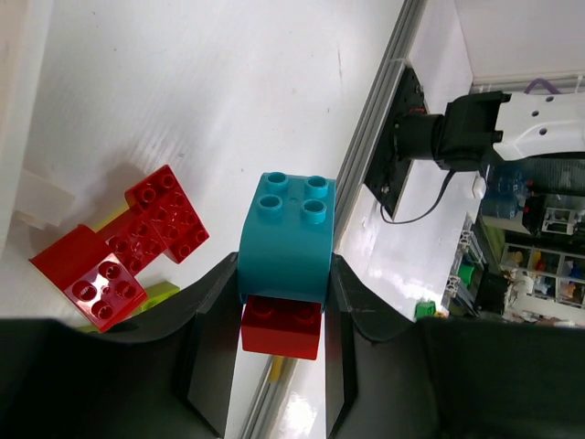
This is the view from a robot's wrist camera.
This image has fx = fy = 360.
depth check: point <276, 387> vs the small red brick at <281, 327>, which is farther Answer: My answer is point <276, 387>.
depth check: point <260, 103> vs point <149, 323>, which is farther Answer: My answer is point <260, 103>.
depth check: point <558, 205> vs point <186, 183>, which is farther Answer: My answer is point <558, 205>.
